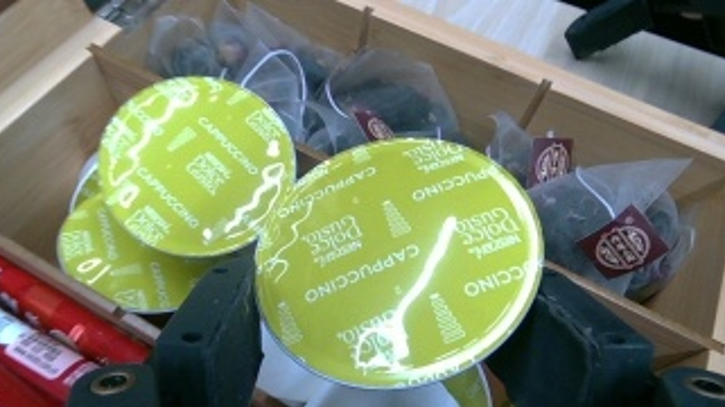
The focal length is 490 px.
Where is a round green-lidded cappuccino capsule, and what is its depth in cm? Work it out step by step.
Location: (197, 152)
Edge pixels: (140, 238), (245, 90)
Size in pixels = √((245 − 140)² + (238 − 90)²) = 181 px
Physical size ≈ 5.2 cm
Distance from the camera = focal length × physical size / size in pixels = 490 × 5.2 / 181 = 14.1 cm
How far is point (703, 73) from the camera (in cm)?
28.5
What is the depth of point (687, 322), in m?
0.144
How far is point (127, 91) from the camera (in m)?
0.173
